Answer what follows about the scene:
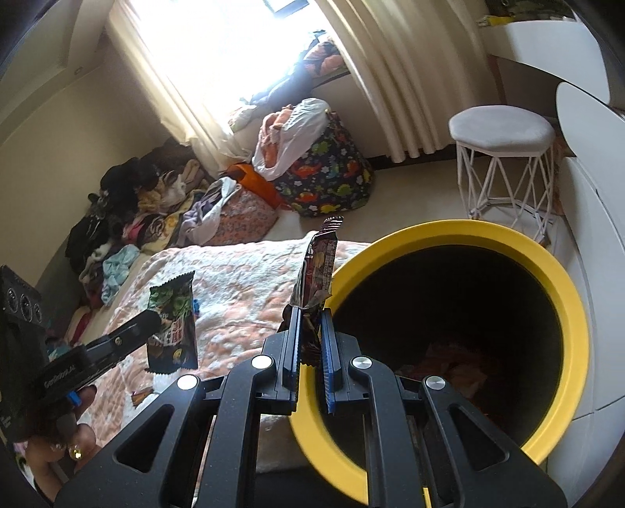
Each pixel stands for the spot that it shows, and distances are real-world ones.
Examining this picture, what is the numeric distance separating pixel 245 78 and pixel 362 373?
210.7 centimetres

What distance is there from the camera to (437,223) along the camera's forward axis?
23.3cm

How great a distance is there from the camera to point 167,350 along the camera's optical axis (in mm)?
140

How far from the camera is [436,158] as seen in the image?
1.122 meters

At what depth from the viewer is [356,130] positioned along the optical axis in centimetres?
121.3

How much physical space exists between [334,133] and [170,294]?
110.4 cm

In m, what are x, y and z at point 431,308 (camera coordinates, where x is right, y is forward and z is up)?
(0.158, 0.282, -0.068)

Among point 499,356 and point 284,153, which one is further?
point 284,153

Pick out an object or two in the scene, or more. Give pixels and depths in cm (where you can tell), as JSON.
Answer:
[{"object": "yellow bin", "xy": [563, 281]}, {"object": "dark brown snack wrapper", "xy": [319, 266], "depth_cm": 12.6}]

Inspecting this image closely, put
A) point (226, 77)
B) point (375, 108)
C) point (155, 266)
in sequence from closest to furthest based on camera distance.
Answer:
point (155, 266) → point (375, 108) → point (226, 77)

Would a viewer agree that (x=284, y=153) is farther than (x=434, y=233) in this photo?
Yes

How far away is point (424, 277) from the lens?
256 mm

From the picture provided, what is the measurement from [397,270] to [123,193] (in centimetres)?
187.9

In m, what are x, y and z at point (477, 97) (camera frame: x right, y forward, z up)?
(0.761, 0.706, 0.724)

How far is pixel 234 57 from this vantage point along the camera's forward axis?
1.342m

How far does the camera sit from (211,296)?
1.328 feet

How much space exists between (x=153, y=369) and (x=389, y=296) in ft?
0.814

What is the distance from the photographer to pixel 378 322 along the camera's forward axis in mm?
273
